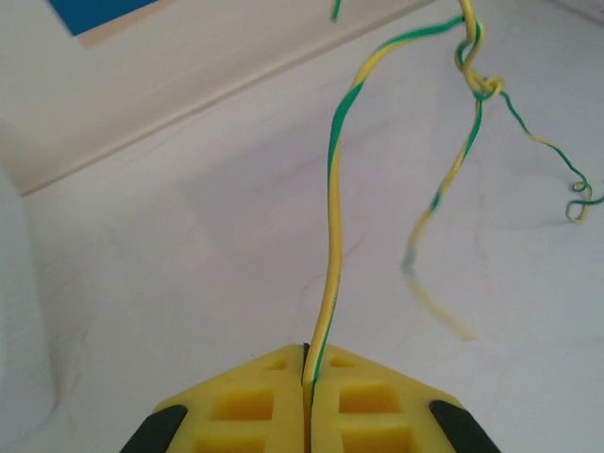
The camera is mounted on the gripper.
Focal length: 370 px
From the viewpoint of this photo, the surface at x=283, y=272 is 13.4 inches away.
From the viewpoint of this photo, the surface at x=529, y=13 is 19.3 inches away.
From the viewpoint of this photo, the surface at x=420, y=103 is 17.0 inches away.
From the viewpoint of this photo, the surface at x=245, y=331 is 12.5 inches away.
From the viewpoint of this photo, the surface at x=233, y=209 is 15.4 inches away.
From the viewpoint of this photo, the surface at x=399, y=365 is 11.2 inches away.
